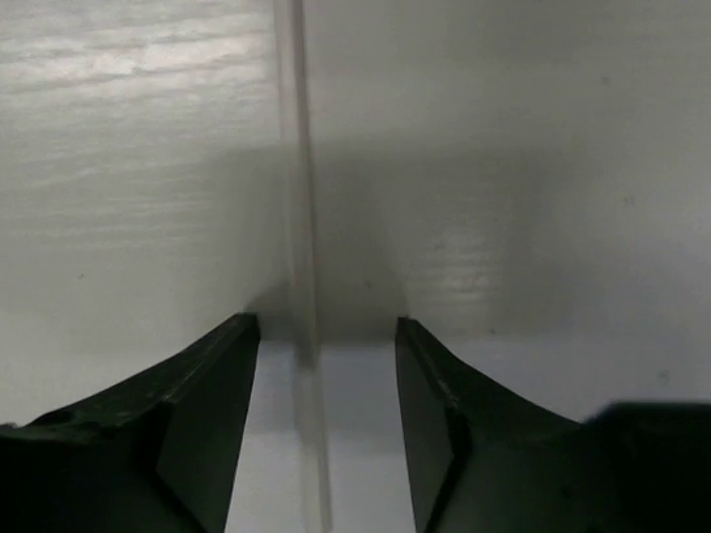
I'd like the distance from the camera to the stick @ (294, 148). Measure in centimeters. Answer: 13.2
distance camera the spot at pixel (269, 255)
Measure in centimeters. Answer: 14.2
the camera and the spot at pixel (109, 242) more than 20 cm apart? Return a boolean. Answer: false
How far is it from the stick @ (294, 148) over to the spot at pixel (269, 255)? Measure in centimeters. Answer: 3.0
